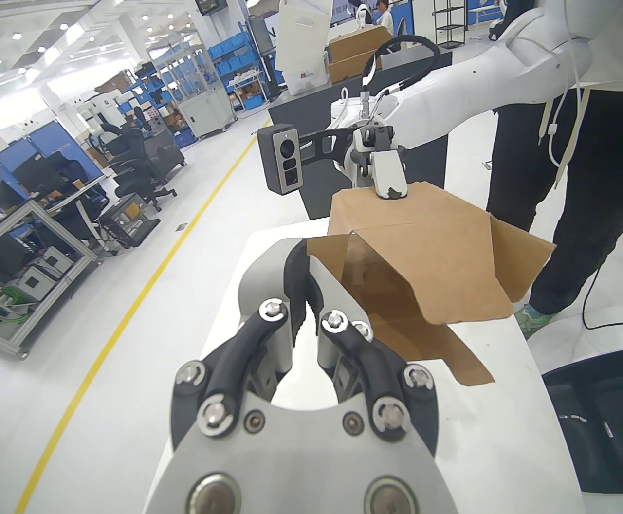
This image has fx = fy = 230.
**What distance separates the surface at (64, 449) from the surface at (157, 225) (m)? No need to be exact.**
2.3 m

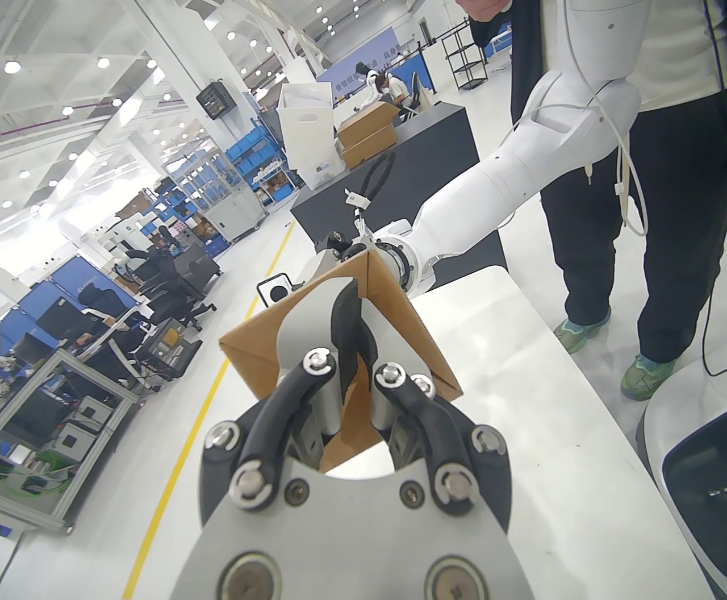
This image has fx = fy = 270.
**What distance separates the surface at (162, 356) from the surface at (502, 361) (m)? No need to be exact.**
3.0 m

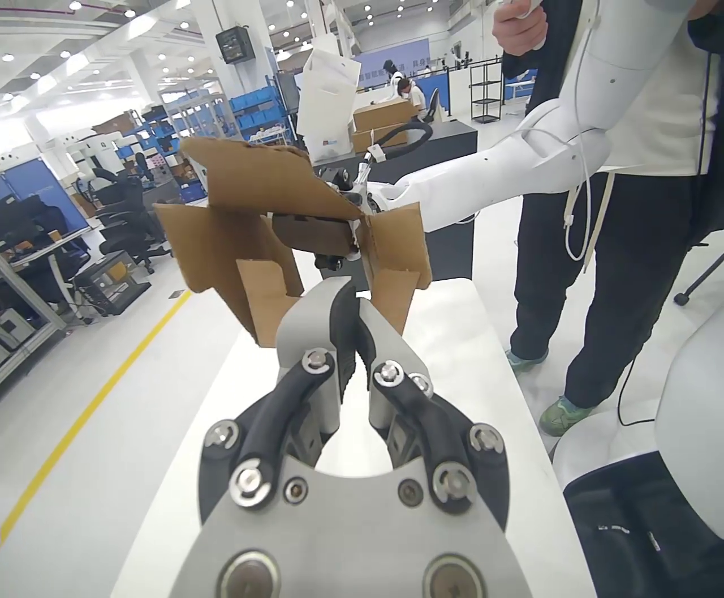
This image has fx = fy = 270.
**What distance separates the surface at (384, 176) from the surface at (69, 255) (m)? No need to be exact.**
3.1 m

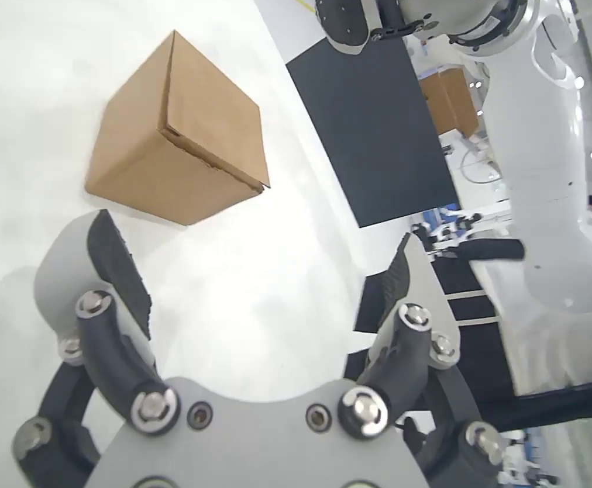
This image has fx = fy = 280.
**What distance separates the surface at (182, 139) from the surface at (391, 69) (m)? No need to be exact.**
1.0 m

